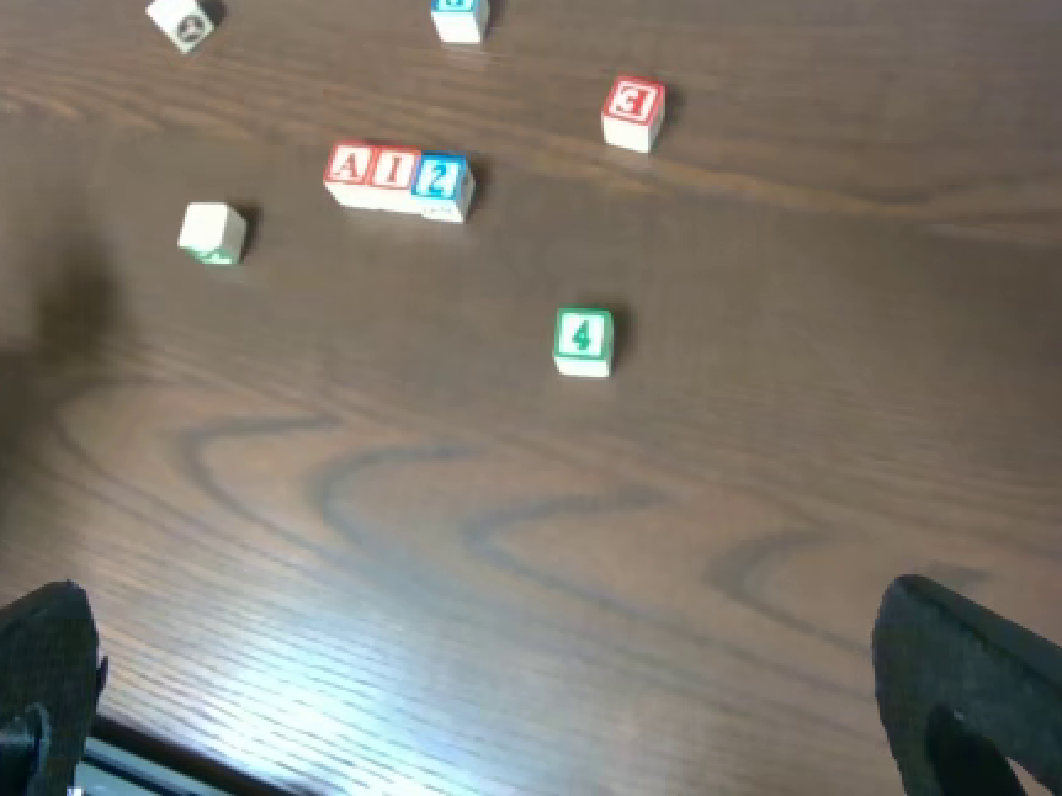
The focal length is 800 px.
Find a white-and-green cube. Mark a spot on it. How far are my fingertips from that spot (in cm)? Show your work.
Where the fingertips would meet: at (471, 642), depth: about 9.5 cm
White-and-green cube: at (582, 351), depth: about 43.8 cm
Forward = object depth - fingertip depth = 43.8 - 9.5 = 34.3 cm
Right of the fingertips: about 6.0 cm
Down from the fingertips: about -3.3 cm
Straight-line distance = sqrt(forward^2 + right^2 + down^2) = sqrt(34.3^2 + 6.0^2 + (-3.3)^2) = 35.0 cm
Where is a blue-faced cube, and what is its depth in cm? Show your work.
Pixel: (444, 181)
Edge pixels: (442, 154), (442, 220)
Apparent size = 220 - 154 = 66 px
Real size: about 4.1 cm
Distance = focal length * real size / apparent size = 800 * 4.1 / 66 = 49.7 cm
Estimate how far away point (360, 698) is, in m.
0.437
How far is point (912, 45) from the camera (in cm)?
48.4
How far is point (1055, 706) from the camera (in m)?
0.067
